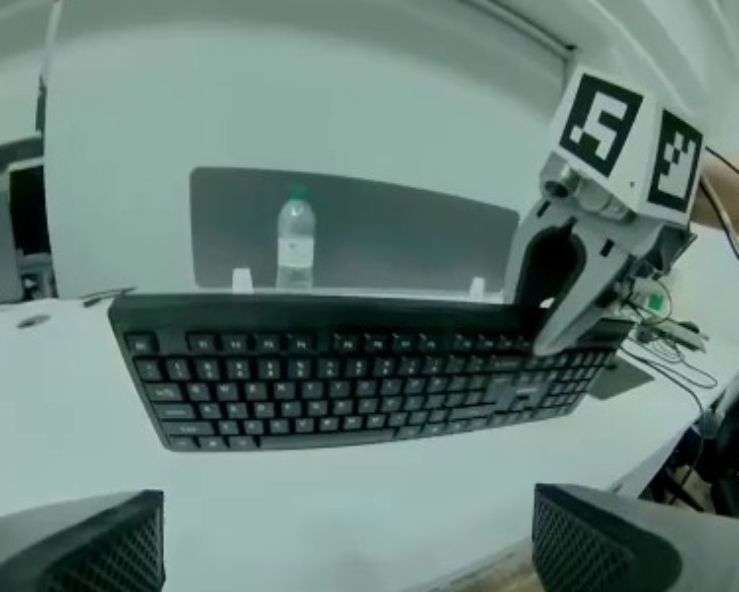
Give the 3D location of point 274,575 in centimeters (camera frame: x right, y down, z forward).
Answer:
(-5.4, 15.8, 12.1)

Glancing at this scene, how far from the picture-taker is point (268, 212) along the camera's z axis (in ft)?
1.860

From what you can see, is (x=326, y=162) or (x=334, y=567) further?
(x=326, y=162)

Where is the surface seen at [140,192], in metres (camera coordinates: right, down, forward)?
(-0.616, -0.303, 0.686)

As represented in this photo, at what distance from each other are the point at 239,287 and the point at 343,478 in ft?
1.590

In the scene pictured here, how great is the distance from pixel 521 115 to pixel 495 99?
0.420 ft

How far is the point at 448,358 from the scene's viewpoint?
0.214 m

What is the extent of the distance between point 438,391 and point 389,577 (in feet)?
0.455

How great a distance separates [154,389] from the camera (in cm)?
16.8

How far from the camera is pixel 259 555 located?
13.1 cm

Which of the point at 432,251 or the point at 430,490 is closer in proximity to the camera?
the point at 430,490

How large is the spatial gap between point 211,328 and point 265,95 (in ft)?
2.699

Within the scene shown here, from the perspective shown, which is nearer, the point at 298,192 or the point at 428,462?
the point at 428,462

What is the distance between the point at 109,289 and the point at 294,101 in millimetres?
756

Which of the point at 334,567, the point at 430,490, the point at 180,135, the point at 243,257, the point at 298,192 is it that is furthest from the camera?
the point at 180,135

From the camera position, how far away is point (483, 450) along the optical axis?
243mm

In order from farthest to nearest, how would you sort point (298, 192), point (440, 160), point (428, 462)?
point (440, 160) → point (298, 192) → point (428, 462)

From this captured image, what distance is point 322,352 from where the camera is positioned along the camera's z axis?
0.616 feet

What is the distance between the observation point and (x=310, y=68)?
0.741 metres

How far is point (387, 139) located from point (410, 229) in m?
0.376

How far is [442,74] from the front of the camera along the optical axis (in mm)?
855

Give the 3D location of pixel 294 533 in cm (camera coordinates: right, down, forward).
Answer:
(-4.8, 15.0, 15.0)

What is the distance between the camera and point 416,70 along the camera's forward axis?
0.830 m
